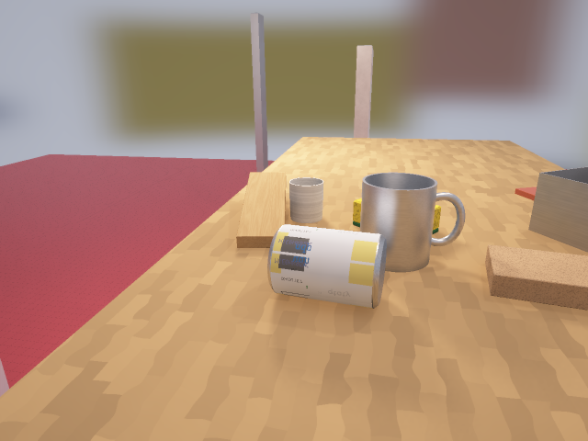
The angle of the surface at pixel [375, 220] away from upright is 0 degrees.
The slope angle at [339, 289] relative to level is 79 degrees.
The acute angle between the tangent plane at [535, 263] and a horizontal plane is 0 degrees.
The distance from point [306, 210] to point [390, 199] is 203 mm.
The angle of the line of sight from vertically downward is 70 degrees.
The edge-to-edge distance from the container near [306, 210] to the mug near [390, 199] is 117 mm.
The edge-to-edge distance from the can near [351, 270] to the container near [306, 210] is 176 mm.
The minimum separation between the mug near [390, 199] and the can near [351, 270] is 41 mm.
